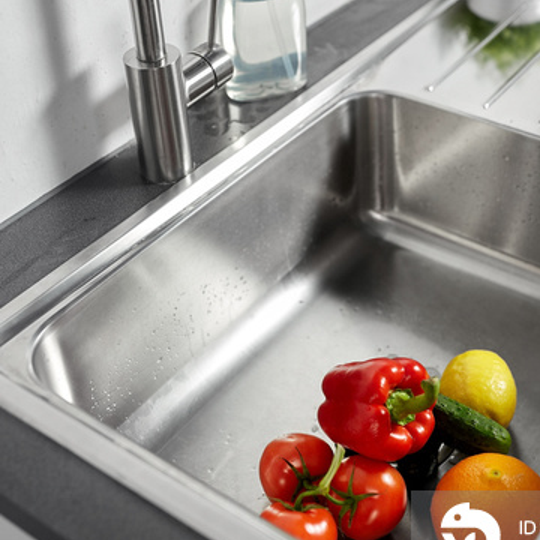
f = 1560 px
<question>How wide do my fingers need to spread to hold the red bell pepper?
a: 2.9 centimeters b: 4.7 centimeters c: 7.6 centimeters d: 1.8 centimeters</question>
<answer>c</answer>
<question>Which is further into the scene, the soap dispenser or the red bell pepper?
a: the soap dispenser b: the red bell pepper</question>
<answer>a</answer>
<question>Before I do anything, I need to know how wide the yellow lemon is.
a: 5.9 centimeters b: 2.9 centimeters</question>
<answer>a</answer>
